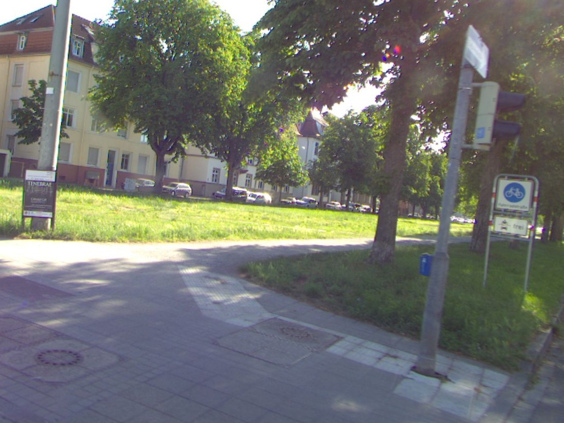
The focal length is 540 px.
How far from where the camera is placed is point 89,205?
21018 millimetres

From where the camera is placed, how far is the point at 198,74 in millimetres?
36616

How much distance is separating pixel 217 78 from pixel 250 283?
31581 millimetres

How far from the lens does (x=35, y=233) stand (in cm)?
979

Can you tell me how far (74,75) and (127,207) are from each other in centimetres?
3128

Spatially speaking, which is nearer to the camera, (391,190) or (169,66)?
(391,190)

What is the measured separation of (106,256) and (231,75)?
31.3 metres

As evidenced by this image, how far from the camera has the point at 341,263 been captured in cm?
1150

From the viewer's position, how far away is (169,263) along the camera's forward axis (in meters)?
9.11

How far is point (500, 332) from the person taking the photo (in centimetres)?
740

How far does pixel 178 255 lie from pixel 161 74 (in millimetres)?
33537

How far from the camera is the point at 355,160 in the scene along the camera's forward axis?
239 feet

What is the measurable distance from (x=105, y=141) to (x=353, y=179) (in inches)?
1412

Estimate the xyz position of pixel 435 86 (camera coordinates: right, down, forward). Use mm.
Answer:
(3572, -2850, 13291)

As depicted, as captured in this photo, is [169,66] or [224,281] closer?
[224,281]

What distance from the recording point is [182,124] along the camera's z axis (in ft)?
124

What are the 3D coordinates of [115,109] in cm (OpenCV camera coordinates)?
(-1216, -718, 3818)

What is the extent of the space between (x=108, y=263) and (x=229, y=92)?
3069 centimetres

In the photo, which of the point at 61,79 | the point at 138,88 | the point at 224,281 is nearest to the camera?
the point at 224,281

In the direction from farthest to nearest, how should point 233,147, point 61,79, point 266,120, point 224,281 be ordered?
point 233,147, point 266,120, point 61,79, point 224,281

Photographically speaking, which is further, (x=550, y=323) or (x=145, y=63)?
(x=145, y=63)

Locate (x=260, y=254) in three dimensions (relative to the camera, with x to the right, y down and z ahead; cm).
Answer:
(-52, 92, 1222)

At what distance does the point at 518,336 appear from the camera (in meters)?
7.40
